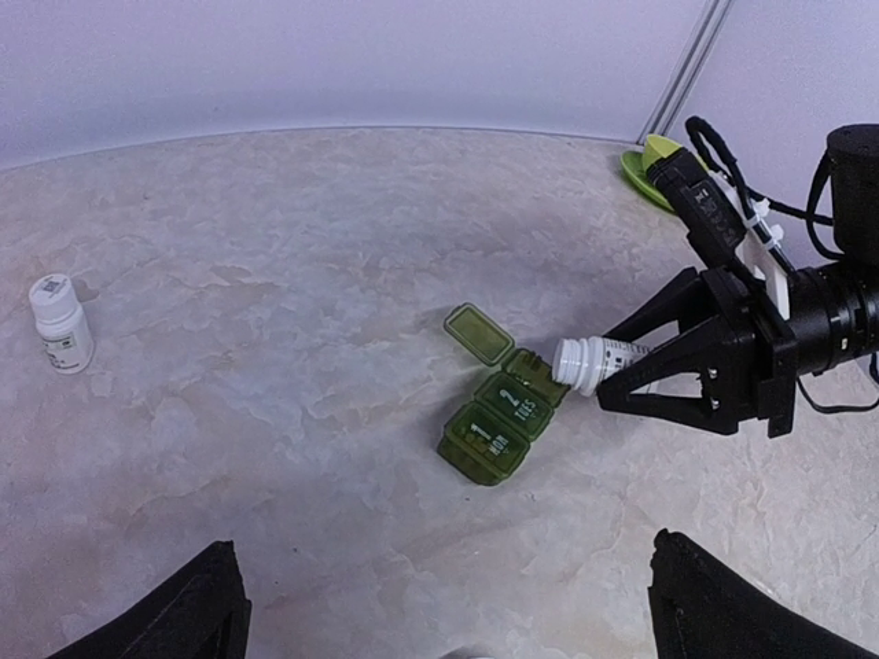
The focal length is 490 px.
Moving the round white cap seen at 52,301 the least distance sideways to touch a side border, which border, left or right, would it touch?
Options: left | right
=> left
Pulling the bottle seen at 62,326 to centre it in the picture: is the leading edge its right or left side?
Options: left | right
=> right
